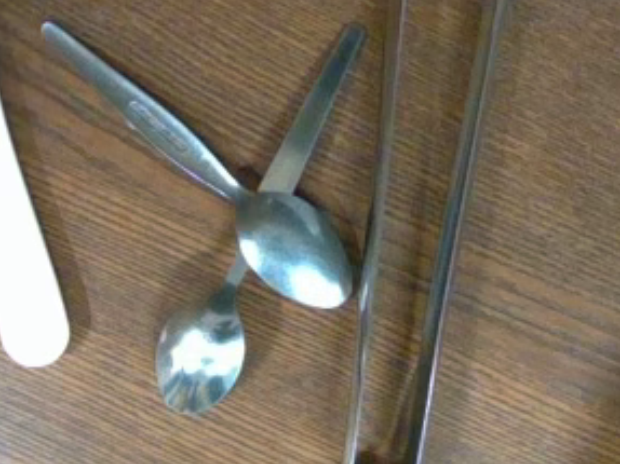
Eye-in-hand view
Input: depth of the point at (255,365)
Measure in cm.
Output: ~23.1 cm
Input: Please report the distance between the lens and the point at (543,342). Measure in cm.
Output: ~23.0 cm
Input: At what distance from the camera does the point at (253,434) appear? Measure in cm.
Output: ~23.0 cm
Input: Find the distance between the point at (342,16) and the camera. Measure in cm.
Output: ~23.6 cm
Input: At what distance from the camera does the point at (63,309) appear? Measure in cm.
Output: ~22.9 cm
Input: How far is the point at (63,309) to the point at (543,342)? Measure in cm.
Output: ~15.8 cm
